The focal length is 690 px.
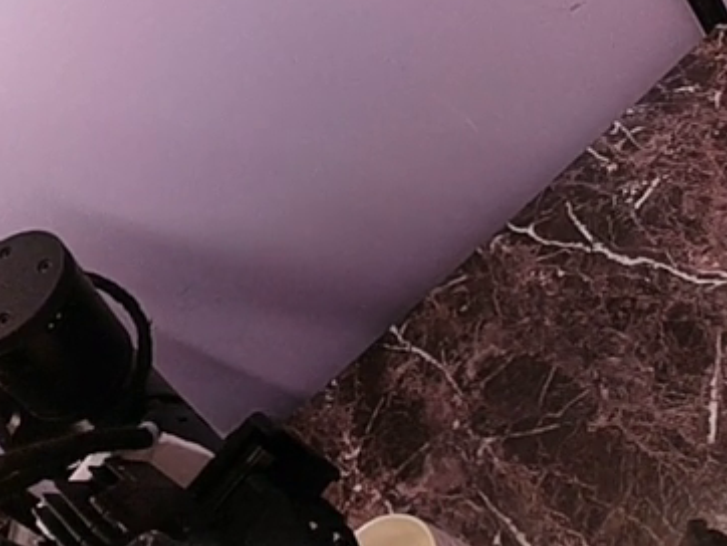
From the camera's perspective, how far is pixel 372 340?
0.781 metres

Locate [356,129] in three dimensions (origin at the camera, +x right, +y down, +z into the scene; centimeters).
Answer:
(-0.8, -14.5, 68.6)

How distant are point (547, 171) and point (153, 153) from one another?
43.0 cm

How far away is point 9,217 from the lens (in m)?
0.630

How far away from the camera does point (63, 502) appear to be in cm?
16.5

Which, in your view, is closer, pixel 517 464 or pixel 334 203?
pixel 517 464

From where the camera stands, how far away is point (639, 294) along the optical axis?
1.668 feet

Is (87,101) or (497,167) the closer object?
(87,101)

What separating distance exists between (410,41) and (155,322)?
1.291 feet

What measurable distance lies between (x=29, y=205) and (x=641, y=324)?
57.0cm

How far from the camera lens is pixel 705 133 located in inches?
22.56

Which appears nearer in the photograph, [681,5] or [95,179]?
[95,179]

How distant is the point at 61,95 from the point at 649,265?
55.1 centimetres

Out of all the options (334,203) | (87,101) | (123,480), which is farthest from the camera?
(334,203)

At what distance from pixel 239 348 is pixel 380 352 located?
15.8 cm

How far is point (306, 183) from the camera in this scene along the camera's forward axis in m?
0.695

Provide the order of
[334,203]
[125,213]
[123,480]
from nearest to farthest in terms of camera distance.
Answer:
1. [123,480]
2. [125,213]
3. [334,203]

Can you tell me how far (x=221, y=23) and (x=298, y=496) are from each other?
493 millimetres

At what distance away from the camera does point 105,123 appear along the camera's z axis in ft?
2.041

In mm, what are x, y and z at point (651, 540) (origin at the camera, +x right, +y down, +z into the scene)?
(167, 162, 362)

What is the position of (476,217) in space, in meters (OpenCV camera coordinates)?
(0.126, -0.061, 0.755)

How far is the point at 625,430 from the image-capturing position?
43.3 centimetres

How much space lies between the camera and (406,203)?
72.9 cm
